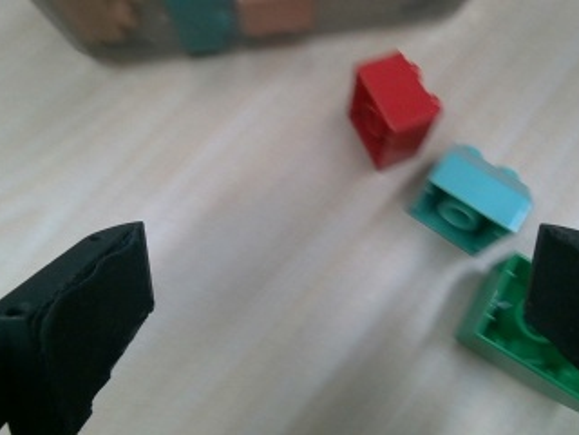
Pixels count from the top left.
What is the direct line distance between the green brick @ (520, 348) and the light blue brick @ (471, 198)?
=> Estimated: 5.1 cm.
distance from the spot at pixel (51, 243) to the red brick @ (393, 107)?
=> I'd say 14.5 cm.
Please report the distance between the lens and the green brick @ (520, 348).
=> It's about 12.3 cm away.
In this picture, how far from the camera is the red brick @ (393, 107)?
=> Close to 14.0 cm.
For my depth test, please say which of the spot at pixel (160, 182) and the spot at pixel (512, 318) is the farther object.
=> I think the spot at pixel (160, 182).
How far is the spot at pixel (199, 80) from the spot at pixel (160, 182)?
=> That's roughly 5.3 cm.
